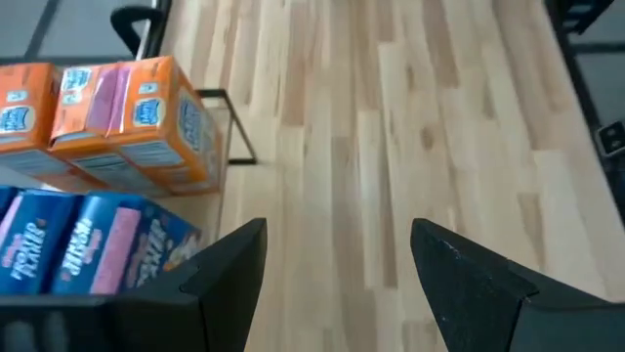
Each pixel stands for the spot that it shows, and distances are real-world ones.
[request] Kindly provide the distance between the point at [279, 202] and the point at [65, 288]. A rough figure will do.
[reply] ~0.31 metres
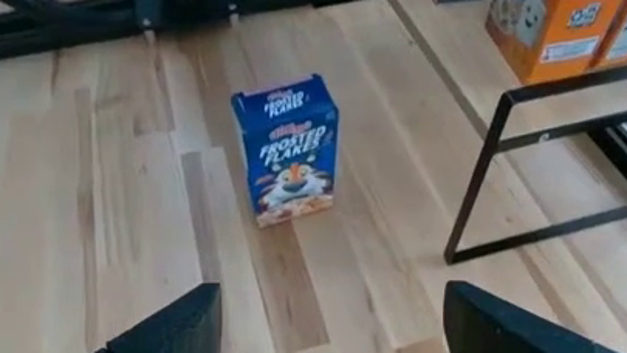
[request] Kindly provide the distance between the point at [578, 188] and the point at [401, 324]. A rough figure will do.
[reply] ~0.23 metres
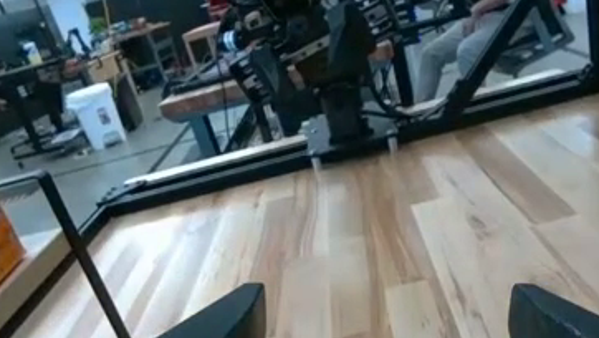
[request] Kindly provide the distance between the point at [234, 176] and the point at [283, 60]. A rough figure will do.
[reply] ~0.24 metres
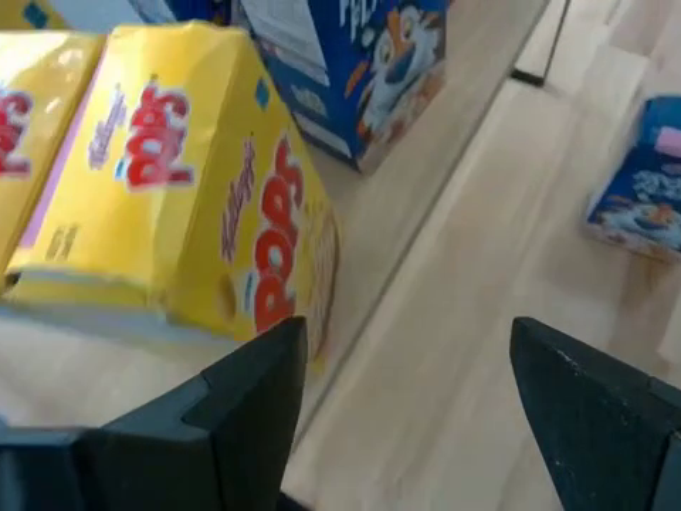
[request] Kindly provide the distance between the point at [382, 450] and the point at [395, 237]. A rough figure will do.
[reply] ~0.18 metres
